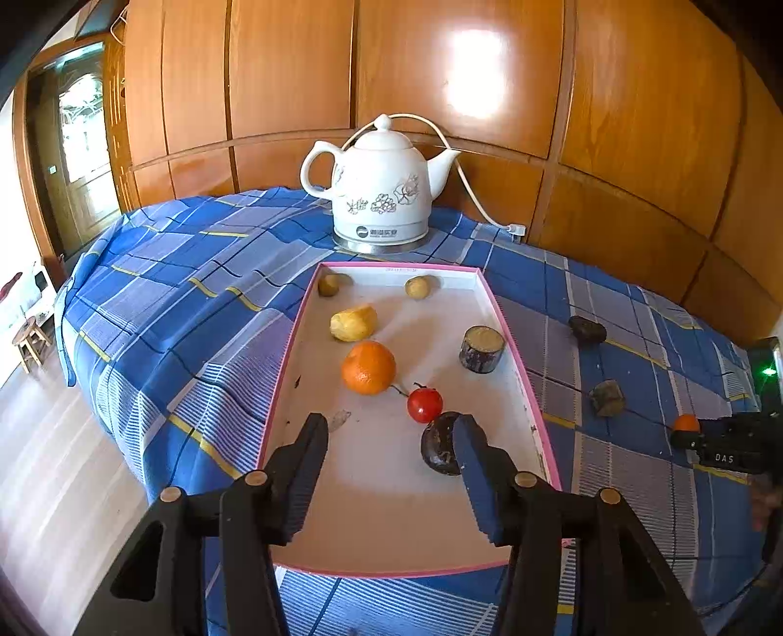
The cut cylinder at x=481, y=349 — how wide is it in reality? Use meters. roughly 0.036 meters
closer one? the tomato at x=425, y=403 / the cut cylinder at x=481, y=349 the tomato
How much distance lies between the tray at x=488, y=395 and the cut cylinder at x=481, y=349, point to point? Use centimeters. roughly 3.9 centimeters
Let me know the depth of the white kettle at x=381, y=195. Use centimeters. roughly 36.7 centimeters
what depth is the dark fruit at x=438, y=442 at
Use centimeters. roughly 18.2 centimeters
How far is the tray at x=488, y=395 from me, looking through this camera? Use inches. roughly 9.6 inches
